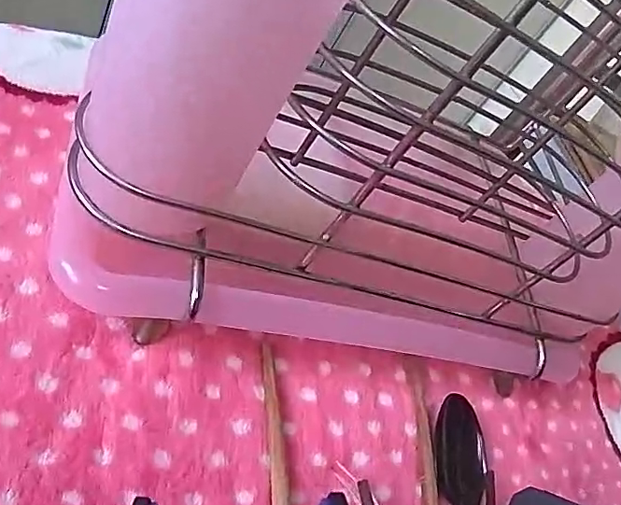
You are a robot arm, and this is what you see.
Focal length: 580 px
### Tell me which of the surface at (142, 487) and the surface at (442, 314) sits nearer to the lens.
Going with the surface at (142, 487).

### What distance is the surface at (98, 217) from the camera at? (Unit: inches)
It's roughly 7.2 in from the lens.

### distance camera the surface at (48, 25)
(Unit: inches)
Roughly 32.5 in.

### how far away is the surface at (46, 307) from the camera in this shot
(Unit: inches)
Looks like 7.7 in.

### Give me the range from the camera to the surface at (260, 322). (Unit: inches)
Around 8.1 in.

### please estimate depth for the surface at (105, 467)
(Unit: inches)
Looks like 6.7 in.

### Between the surface at (142, 487) and the surface at (46, 307), how far is it? (Unit: inches)
Just about 3.0 in.

